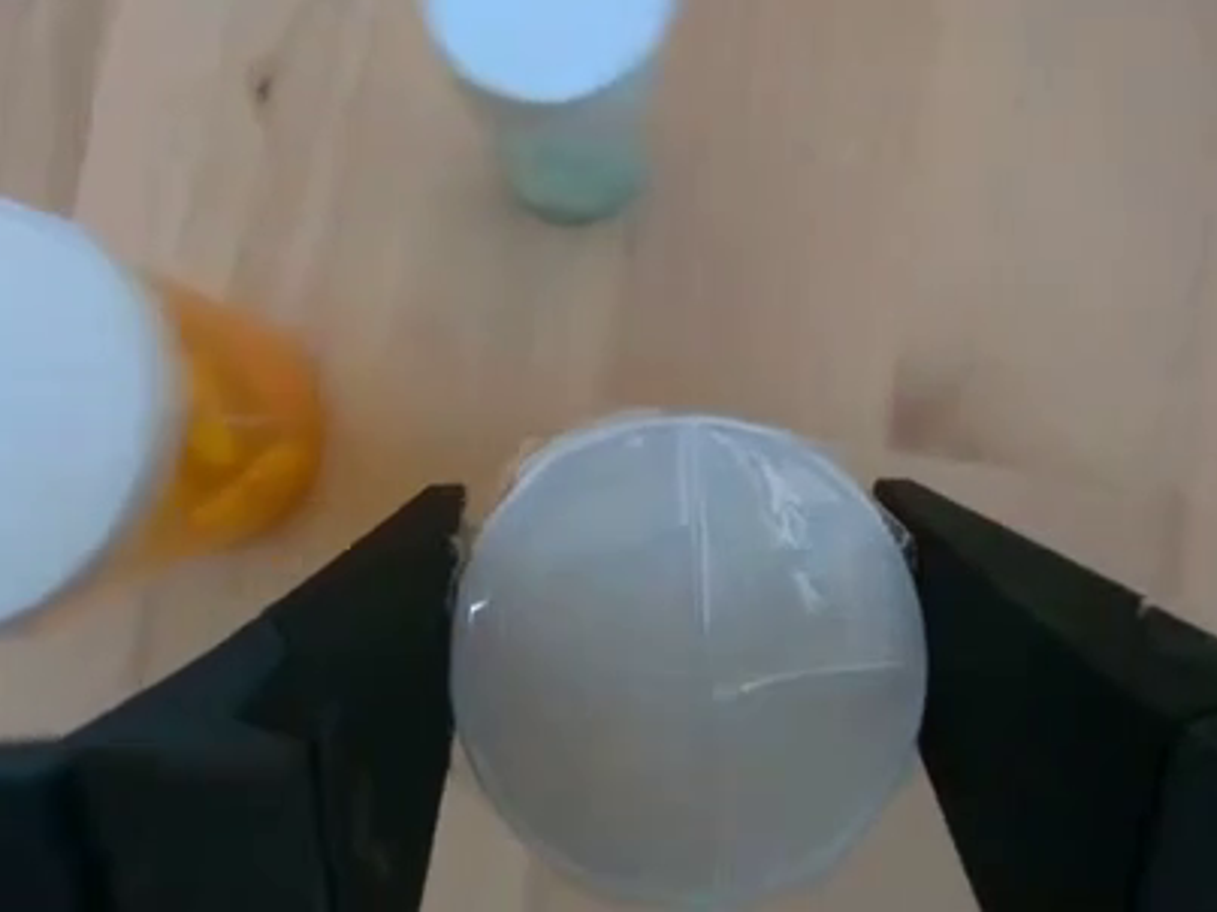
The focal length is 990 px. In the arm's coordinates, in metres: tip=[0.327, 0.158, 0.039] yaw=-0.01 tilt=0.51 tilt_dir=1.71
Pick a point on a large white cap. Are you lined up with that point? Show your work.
Large white cap: pixel (690, 656)
Going straight down, the gripper lands at: (685, 534)
Error right in the picture ≈ 0.000 m
Error up in the picture ≈ -0.010 m
Picture right, in the arm's axes = (cos(yaw), sin(yaw)) = (cos(-0.01), sin(-0.01)) = (1.000, -0.010)
Picture up, in the arm's axes = (-sin(yaw), cos(yaw)) = (0.010, 1.000)
Move = error right × picture right + error up × picture up = 0.000 × (1.000, -0.010) + (-0.010) × (0.010, 1.000) = (0.000, -0.010) m
New position = tip + move = (0.327, 0.158) + (0.000, -0.010) = (0.327, 0.148) m
Distance to move = √(0.000² + (-0.010)²) = 0.010 m
Lined up (within 0.02 m)? 0.010 < 0.02, so yes
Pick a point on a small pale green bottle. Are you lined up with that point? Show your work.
Small pale green bottle: pixel (545, 7)
Going straight down, the gripper lands at: (685, 534)
Error right in the picture ≈ -0.014 m
Error up in the picture ≈ 0.051 m
Picture right, in the arm's axes = (cos(yaw), sin(yaw)) = (cos(-0.01), sin(-0.01)) = (1.000, -0.010)
Picture up, in the arm's axes = (-sin(yaw), cos(yaw)) = (0.010, 1.000)
Move = error right × picture right + error up × picture up = -0.014 × (1.000, -0.010) + 0.051 × (0.010, 1.000) = (-0.013, 0.051) m
New position = tip + move = (0.327, 0.158) + (-0.013, 0.051) = (0.314, 0.209) m
Distance to move = √((-0.013)² + 0.051²) = 0.053 m
Lined up (within 0.02 m)? 0.053 ≥ 0.02, so no
